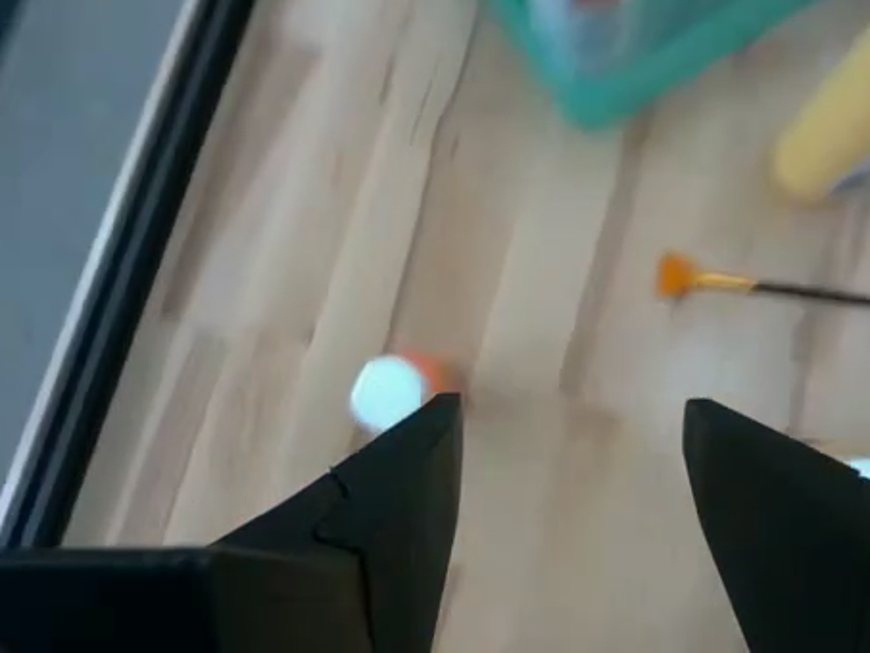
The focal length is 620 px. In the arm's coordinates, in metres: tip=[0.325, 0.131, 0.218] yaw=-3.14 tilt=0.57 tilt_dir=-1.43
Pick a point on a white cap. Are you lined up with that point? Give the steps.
White cap: at (390, 385)
Spot straight below the gripper: (575, 441)
Gap right in the picture ≈ -0.067 m
Gap up in the picture ≈ 0.018 m
Picture right, in the arm's axes = (cos(yaw), sin(yaw)) = (cos(-3.14), sin(-3.14)) = (-1.000, -0.002)
Picture up, in the arm's axes = (-sin(yaw), cos(yaw)) = (0.002, -1.000)
Move = gap right · picture right + gap up · picture up = -0.067 · (-1.000, -0.002) + 0.018 · (0.002, -1.000) = (0.067, -0.018) m
Goal = tip + move = (0.325, 0.131) + (0.067, -0.018) = (0.392, 0.113) m
Distance to move = √(0.067² + (-0.018)²) = 0.069 m
Lined up (within 0.02 m)? 0.069 ≥ 0.02, so no
